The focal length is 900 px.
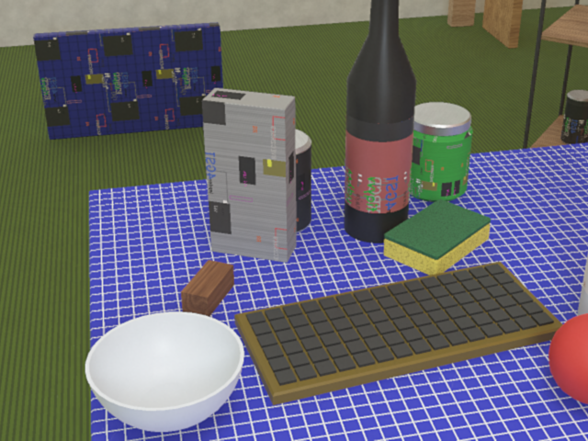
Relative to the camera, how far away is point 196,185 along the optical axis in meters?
1.167

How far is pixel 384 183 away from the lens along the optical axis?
0.997 metres

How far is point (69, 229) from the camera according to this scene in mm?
2413

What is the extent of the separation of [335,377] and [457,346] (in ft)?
0.409

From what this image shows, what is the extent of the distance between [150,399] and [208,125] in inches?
11.74

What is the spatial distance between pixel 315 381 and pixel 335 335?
0.067m

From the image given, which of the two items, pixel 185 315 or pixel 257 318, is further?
pixel 257 318

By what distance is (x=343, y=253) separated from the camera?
1018 millimetres

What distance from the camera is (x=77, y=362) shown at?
75.67 inches

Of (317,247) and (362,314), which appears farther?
(317,247)

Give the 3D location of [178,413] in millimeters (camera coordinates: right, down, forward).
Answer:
(-92, 155, 721)

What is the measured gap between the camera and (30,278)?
7.236ft

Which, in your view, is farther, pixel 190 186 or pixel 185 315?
pixel 190 186

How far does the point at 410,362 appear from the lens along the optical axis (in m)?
0.825

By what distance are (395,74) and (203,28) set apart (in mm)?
1975

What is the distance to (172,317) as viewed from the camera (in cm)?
82.9

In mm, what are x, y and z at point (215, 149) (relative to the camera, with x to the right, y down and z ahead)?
(-83, -76, 957)
